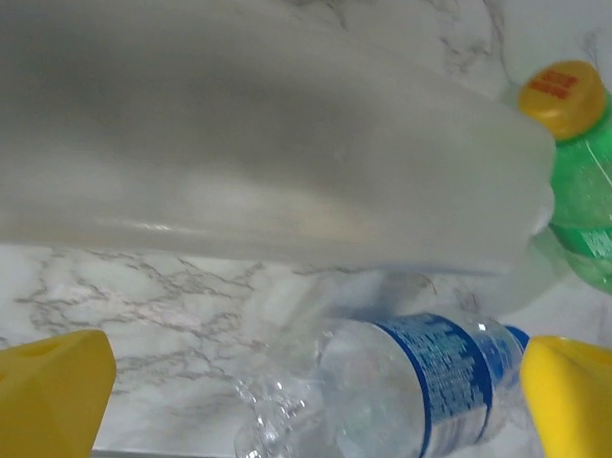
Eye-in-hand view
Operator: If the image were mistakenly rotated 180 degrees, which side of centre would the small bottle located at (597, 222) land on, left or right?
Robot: left
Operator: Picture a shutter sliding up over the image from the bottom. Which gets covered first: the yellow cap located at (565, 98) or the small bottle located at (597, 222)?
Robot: the small bottle
